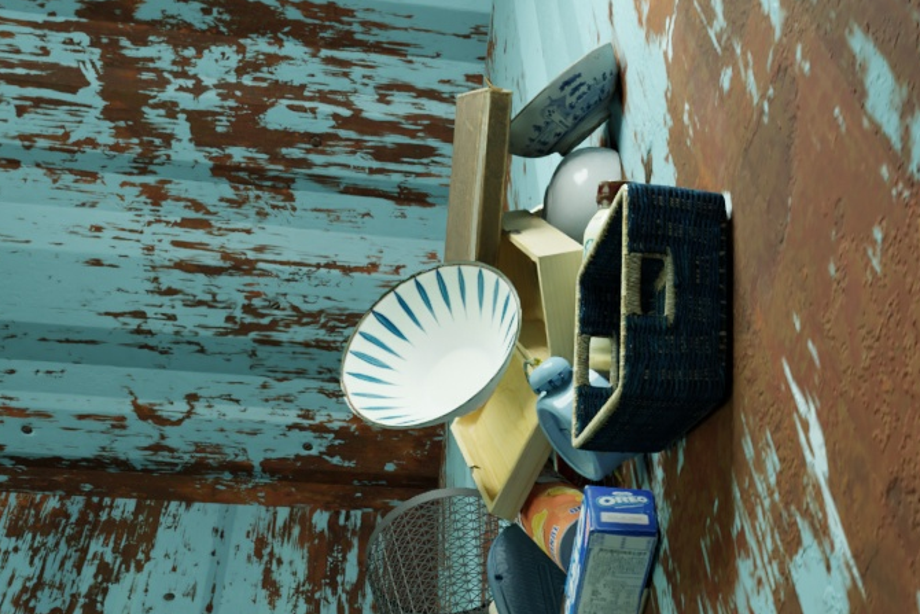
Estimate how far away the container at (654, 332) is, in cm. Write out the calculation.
Edge pixels: (660, 185), (649, 453)
Real span ≈ 18.7 cm
Span in the image = √((660 - 649)² + (453 - 185)²) = 268 px
Focal length ≈ 1260 px
Distance from the camera = focal length × real span / span in the image = 1260 × 18.7 / 268 = 87.9 cm
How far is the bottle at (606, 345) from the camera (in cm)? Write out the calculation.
Edge pixels: (607, 182), (596, 374)
Real span ≈ 16.1 cm
Span in the image = √((607 - 596)² + (374 - 182)²) = 192 px
Distance from the camera = focal length × real span / span in the image = 1260 × 16.1 / 192 = 105.7 cm
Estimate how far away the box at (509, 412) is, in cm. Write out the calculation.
Edge pixels: (557, 228), (488, 509)
Real span ≈ 27.8 cm
Span in the image = √((557 - 488)² + (509 - 228)²) = 289 px
Distance from the camera = focal length × real span / span in the image = 1260 × 27.8 / 289 = 121.2 cm
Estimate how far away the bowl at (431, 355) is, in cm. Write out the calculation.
Edge pixels: (346, 346), (515, 344)
Real span ≈ 15.0 cm
Span in the image = √((515 - 346)² + (346 - 344)²) = 169 px
Distance from the camera = focal length × real span / span in the image = 1260 × 15.0 / 169 = 111.8 cm
